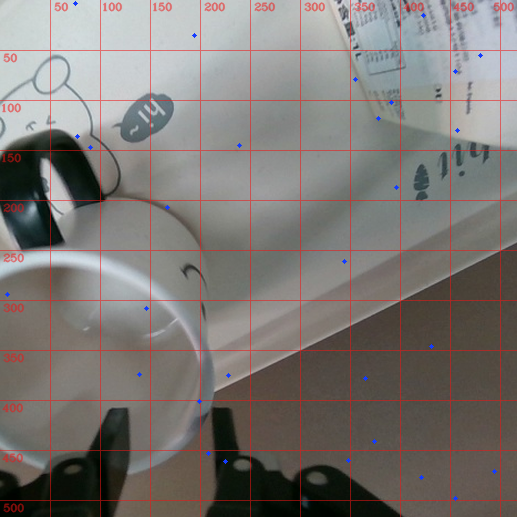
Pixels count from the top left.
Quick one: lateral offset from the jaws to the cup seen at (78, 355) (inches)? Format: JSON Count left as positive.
{"left_in": 1.9}

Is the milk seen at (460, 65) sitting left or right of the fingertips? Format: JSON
{"answer": "right"}

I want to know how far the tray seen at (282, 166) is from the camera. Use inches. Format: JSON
{"answer_in": 7.9}

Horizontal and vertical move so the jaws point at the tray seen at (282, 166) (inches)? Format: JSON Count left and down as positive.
{"left_in": -2.0, "down_in": -4.2}

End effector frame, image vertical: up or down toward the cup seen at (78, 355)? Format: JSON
{"answer": "up"}

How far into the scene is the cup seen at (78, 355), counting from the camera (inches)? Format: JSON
{"answer_in": 8.3}

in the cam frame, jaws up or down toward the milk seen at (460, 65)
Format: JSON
{"answer": "up"}

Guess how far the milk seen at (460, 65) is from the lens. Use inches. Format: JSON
{"answer_in": 4.6}

